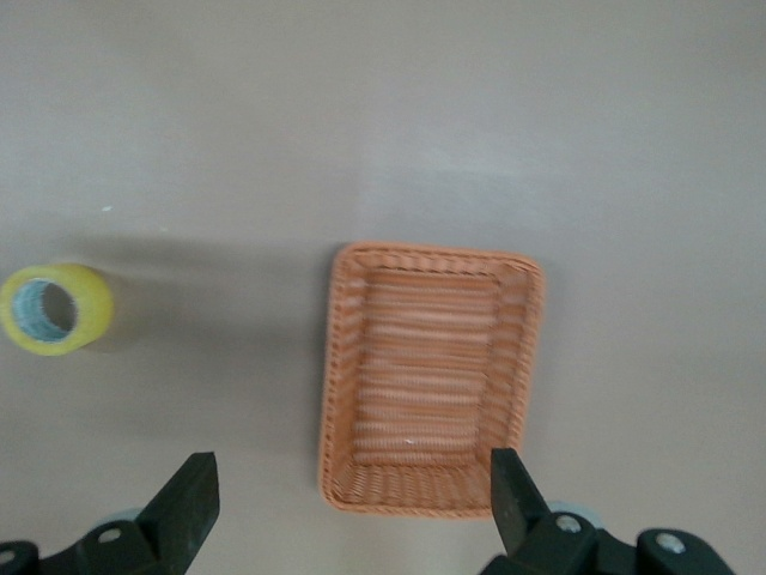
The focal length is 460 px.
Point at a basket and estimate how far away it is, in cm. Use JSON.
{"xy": [430, 254], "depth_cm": 54.1}
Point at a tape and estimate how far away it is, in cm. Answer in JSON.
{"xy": [84, 315], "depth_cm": 54.9}
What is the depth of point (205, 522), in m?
0.138
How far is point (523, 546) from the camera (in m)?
0.099
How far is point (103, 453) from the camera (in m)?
0.620
